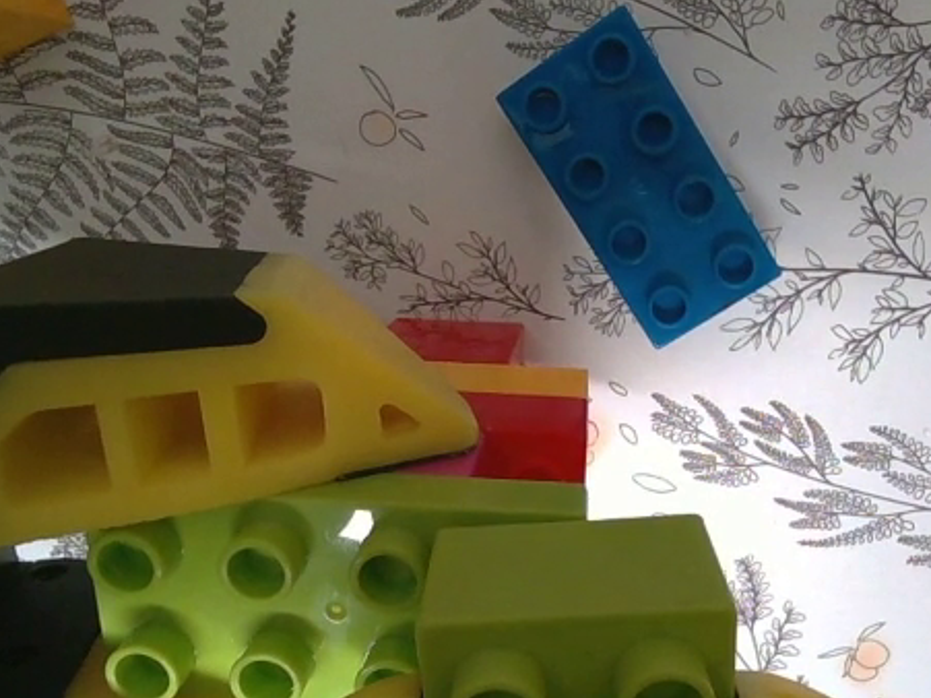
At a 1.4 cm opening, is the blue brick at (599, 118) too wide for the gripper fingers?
yes
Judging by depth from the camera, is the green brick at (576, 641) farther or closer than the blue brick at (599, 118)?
closer
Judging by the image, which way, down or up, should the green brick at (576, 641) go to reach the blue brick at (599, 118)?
up
